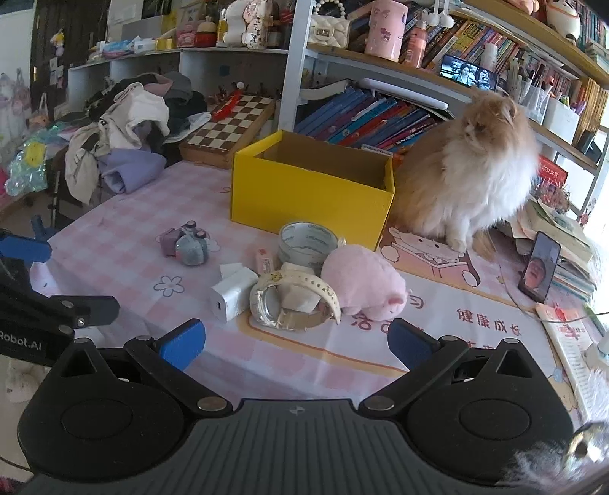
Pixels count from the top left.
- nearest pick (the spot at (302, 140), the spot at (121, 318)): The spot at (121, 318).
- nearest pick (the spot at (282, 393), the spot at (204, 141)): The spot at (282, 393).
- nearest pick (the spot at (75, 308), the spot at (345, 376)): The spot at (75, 308).
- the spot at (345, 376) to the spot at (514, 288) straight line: 41.8 centimetres.
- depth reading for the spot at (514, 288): 43.3 centimetres.
